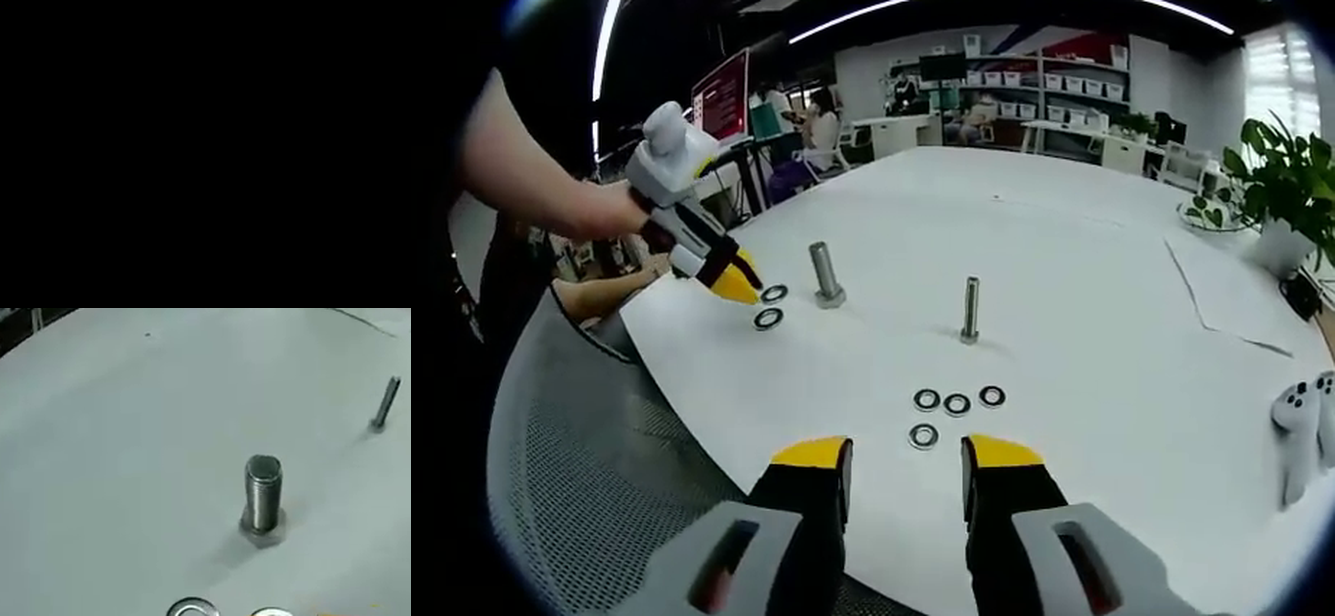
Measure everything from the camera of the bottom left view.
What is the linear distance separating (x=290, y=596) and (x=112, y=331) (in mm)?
556

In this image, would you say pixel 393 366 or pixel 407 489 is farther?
pixel 393 366

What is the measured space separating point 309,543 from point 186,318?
456mm

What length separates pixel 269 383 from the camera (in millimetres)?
293

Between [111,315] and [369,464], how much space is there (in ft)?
2.21

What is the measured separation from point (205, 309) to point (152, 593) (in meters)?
0.51

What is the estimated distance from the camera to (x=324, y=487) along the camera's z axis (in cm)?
19.7

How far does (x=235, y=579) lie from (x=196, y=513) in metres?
0.06

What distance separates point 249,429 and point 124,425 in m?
0.13

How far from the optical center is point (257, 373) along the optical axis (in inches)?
12.18

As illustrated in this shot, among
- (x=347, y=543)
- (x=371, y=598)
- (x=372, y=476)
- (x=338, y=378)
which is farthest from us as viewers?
(x=338, y=378)

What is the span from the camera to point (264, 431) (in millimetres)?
245

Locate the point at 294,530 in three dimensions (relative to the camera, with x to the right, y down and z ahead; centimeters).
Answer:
(6.2, 4.8, 17.9)

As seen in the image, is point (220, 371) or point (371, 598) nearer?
point (371, 598)

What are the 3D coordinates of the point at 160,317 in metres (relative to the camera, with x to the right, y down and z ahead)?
(-0.109, -0.292, 0.499)

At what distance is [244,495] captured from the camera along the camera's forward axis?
8.06 inches

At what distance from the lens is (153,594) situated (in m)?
0.17

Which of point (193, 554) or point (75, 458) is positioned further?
point (75, 458)

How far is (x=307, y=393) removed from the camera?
10.76 inches

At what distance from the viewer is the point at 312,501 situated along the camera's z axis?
0.19 m

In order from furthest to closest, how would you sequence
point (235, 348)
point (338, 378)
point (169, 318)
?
point (169, 318)
point (235, 348)
point (338, 378)

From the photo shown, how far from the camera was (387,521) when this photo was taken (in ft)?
0.55

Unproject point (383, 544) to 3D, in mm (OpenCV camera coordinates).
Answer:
(125, 58, 157)
